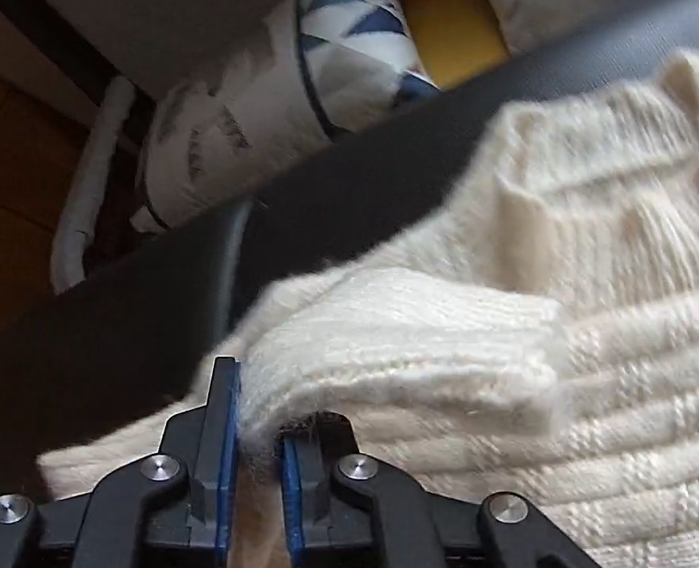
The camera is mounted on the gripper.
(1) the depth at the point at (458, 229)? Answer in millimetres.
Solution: 204
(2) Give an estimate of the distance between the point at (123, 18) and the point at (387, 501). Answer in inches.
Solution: 36.1
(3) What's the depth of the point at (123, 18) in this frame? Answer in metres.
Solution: 0.719
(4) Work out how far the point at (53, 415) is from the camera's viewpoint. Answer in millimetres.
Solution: 425
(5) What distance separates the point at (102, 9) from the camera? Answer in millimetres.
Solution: 703
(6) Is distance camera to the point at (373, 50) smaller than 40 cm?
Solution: No
